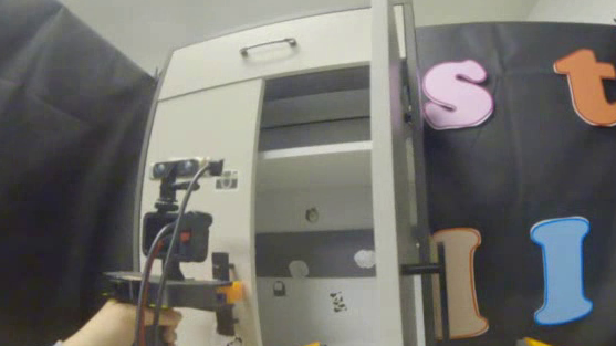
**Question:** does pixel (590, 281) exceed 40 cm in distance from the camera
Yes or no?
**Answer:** yes

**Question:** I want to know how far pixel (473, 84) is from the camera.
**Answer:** Maybe 84.0 cm.

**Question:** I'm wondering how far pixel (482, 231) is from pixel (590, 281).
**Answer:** The distance is about 30.5 cm.

